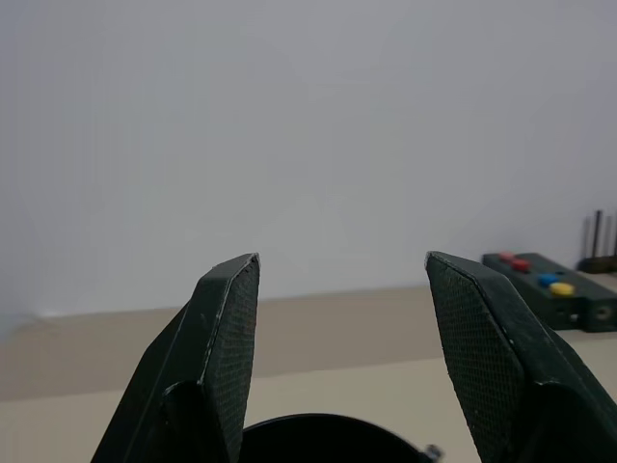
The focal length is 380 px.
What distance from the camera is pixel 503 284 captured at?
0.076 m

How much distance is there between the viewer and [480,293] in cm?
7.3

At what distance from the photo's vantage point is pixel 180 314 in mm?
74

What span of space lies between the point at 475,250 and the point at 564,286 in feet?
0.534

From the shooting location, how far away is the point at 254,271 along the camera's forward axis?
96mm

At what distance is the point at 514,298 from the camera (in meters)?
0.072

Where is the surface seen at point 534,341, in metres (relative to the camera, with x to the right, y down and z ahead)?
(0.037, 0.018, 0.063)

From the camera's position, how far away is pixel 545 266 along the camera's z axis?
545 millimetres

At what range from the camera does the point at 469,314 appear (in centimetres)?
7.5

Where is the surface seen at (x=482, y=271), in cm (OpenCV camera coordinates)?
(3.6, 0.8, 8.1)

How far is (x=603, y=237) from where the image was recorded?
64.3cm

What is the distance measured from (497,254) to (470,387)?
59.7 cm

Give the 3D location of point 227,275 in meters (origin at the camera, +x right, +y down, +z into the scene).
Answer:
(-0.018, 0.009, 0.079)

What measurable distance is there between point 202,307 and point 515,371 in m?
0.054

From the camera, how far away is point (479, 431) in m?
0.071

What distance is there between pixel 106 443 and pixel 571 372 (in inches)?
2.82
